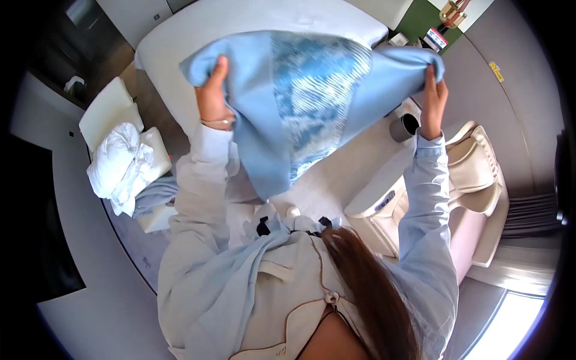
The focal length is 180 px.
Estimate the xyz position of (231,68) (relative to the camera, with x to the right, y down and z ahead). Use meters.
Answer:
(-0.081, -0.152, 0.217)

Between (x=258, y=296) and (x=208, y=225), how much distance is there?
16.4 centimetres

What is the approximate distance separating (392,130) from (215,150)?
1.617 metres

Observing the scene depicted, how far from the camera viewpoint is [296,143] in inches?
15.22

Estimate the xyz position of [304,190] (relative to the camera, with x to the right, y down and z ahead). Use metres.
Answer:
(0.125, 0.112, 1.443)

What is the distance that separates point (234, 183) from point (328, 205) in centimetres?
77.1

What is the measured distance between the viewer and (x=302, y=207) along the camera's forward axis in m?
1.426

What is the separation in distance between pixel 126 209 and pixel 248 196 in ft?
3.054

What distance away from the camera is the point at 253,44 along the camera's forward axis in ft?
0.662

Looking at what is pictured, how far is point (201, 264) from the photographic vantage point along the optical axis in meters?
0.211

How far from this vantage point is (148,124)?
151.0cm

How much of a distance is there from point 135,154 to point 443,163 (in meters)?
1.470

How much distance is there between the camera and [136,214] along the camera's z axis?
3.215ft

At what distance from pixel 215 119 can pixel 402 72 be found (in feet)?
1.027

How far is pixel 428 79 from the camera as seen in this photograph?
0.226m

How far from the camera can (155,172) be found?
977mm

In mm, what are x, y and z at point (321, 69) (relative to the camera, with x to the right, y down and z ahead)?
(44, -145, 215)

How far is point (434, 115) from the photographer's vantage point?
0.783 feet
